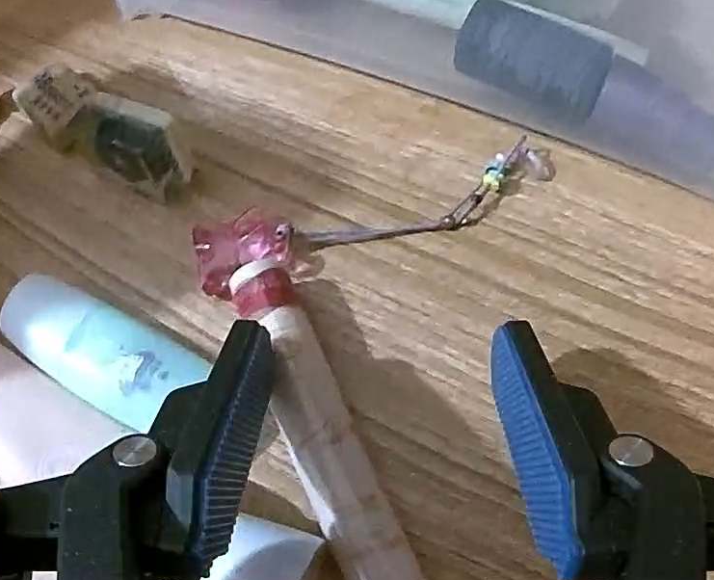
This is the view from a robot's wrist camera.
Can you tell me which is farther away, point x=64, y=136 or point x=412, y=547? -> Point x=64, y=136.
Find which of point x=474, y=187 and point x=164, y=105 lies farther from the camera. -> Point x=164, y=105.
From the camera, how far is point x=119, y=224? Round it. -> 0.17 m.
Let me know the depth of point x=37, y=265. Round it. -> 0.17 m.
